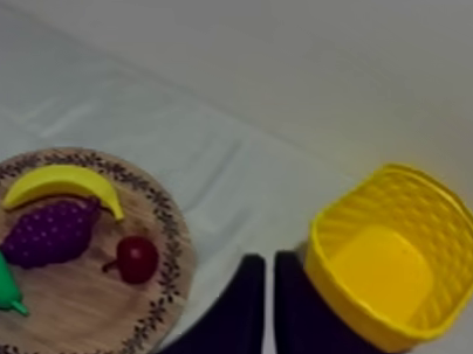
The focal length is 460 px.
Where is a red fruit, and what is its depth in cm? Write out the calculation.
Position in the image: (137, 251)
Edge pixels: (115, 250), (156, 269)
Size in the image = √((156 - 115)² + (269 - 250)²) = 45 px
Physical size ≈ 4.7 cm
Distance from the camera = focal length · physical size / size in the image = 460 · 4.7 / 45 = 48.0 cm
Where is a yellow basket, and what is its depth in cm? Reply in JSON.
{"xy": [399, 256], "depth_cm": 58.9}
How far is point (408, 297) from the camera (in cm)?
54.8
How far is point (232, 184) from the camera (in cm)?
59.7
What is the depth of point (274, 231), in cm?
56.5
